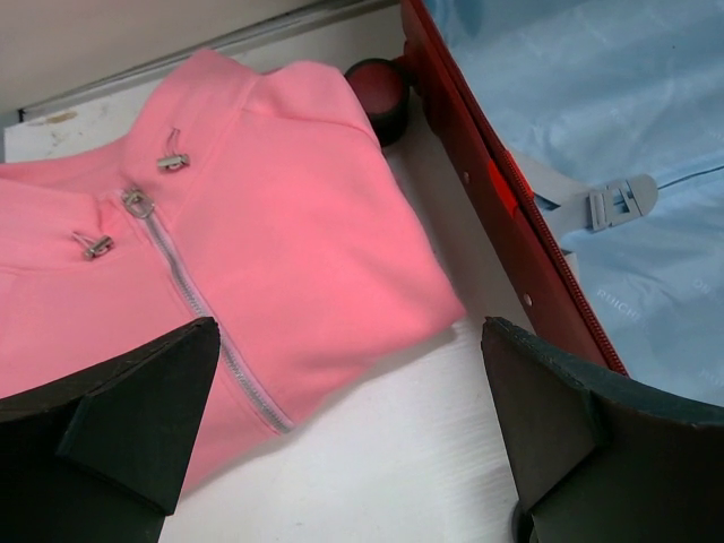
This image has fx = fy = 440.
Does the pink zip jacket seen at 283,225 appear to the left or to the right of the luggage seen at 470,135 in the frame? Answer in JSON.
Answer:
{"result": "left"}
The luggage seen at 470,135 stays where it is. Does the pink zip jacket seen at 283,225 need to move up or down in the image to get there? Answer in JSON.
Answer:
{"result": "up"}
